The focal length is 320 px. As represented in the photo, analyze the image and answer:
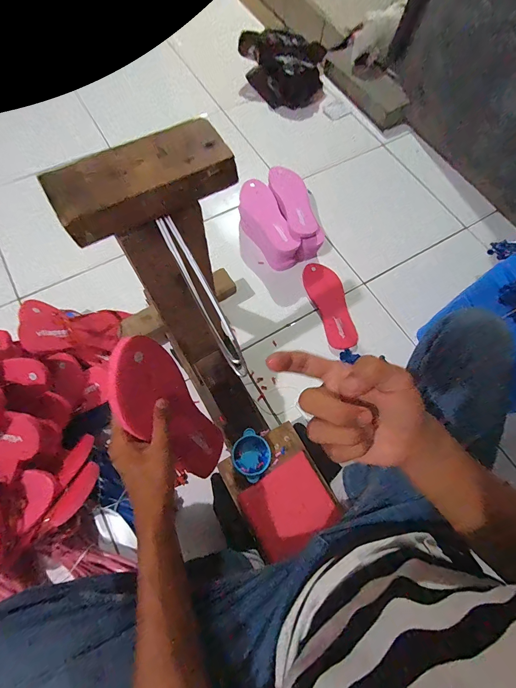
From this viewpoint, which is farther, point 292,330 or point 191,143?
point 292,330

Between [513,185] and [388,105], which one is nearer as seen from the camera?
[513,185]

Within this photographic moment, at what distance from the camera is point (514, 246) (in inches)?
23.61

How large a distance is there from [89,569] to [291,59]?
1452 mm

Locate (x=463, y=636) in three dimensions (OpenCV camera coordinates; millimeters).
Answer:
(135, 192, 208)

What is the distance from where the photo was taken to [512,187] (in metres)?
0.901

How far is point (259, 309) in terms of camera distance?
81.1cm

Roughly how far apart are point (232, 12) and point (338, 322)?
3.608 ft

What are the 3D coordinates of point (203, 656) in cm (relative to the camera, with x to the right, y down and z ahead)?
(-5.4, 30.7, 31.3)

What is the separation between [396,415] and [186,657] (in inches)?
11.90

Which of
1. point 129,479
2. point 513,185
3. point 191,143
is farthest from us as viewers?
point 513,185

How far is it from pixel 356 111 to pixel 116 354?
3.883 feet

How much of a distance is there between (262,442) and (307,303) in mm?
379

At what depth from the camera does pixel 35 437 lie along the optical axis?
0.496m

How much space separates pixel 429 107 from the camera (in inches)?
38.34

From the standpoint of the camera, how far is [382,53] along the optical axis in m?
1.003

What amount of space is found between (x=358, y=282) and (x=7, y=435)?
2.618 ft

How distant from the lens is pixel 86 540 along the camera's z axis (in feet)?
1.862

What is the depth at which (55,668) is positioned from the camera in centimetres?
32.7

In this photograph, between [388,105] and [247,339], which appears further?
[388,105]

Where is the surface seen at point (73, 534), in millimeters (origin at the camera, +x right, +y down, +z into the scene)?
(-321, 332, 554)

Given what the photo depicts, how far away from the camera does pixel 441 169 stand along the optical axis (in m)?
1.006

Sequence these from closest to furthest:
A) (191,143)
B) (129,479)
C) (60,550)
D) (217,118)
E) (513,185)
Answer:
(191,143), (129,479), (60,550), (513,185), (217,118)
